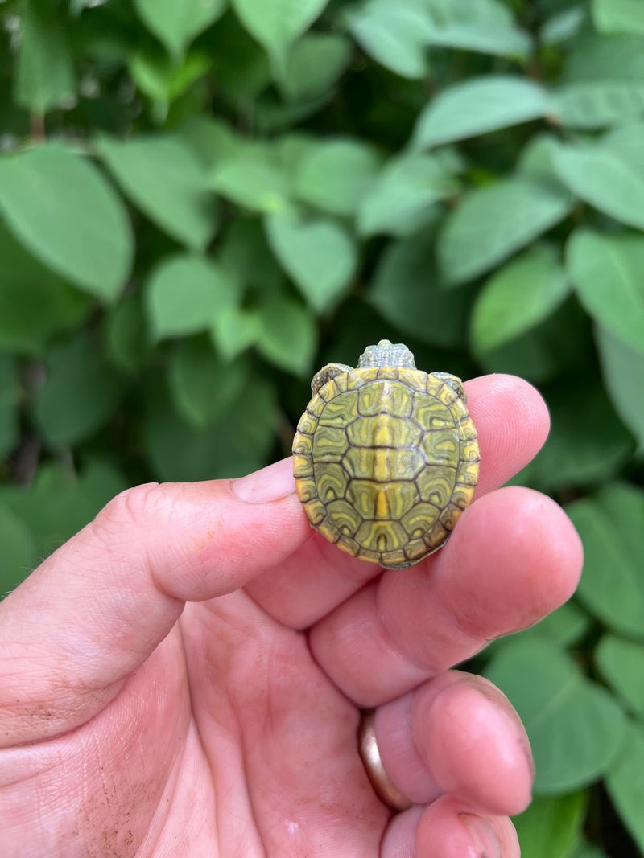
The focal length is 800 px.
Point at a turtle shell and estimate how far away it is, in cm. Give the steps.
Position in the image: (385, 461)
Edges: (375, 346), (385, 566)
Size in pixels = sqrt((385 - 375)^2 + (566 - 346)^2) = 220 px
Real size: about 3.4 cm
Depth = focal length * real size / size in pixels = 800 * 3.4 / 220 = 12.4 cm
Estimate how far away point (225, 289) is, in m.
0.156
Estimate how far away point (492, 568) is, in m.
0.107
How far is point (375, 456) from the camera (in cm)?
12.0
